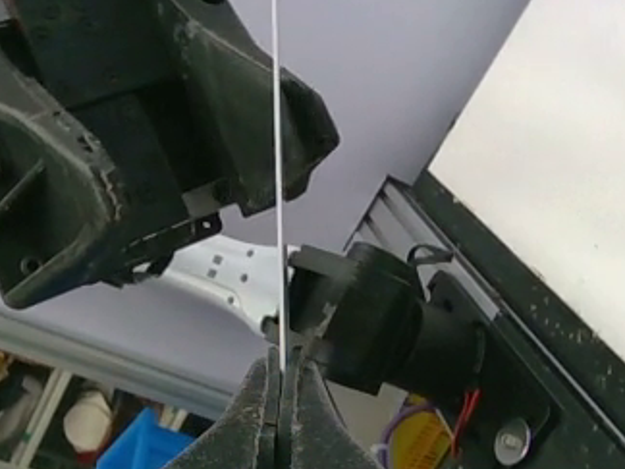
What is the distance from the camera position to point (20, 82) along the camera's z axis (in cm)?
18.3

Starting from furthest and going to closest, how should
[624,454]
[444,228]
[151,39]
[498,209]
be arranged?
1. [444,228]
2. [498,209]
3. [624,454]
4. [151,39]

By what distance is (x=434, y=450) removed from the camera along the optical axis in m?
0.530

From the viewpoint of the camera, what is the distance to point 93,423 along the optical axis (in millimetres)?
2321

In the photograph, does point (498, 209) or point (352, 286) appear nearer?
point (352, 286)

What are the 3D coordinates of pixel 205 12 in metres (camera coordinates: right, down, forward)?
(-0.030, -0.061, 0.213)

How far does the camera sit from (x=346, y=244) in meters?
0.817

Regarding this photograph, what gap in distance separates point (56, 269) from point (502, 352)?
37.0cm

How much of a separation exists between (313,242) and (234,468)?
0.721m

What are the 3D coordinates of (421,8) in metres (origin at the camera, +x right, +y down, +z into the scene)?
(0.103, -0.213, 0.729)

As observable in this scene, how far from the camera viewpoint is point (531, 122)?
59.4 cm

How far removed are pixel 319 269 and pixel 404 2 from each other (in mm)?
357

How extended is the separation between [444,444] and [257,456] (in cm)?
45.5

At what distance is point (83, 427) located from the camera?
2.325 metres

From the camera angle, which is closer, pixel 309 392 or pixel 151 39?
pixel 309 392

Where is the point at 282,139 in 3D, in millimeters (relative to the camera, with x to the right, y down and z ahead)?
(-7, -22, 182)

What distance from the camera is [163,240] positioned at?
228 millimetres

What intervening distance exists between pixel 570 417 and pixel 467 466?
0.289 feet

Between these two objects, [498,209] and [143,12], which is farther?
[498,209]

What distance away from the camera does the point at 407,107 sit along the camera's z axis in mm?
766

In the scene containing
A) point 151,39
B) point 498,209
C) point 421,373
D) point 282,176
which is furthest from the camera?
point 498,209

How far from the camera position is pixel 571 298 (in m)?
0.471

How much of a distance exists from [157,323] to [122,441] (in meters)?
0.163
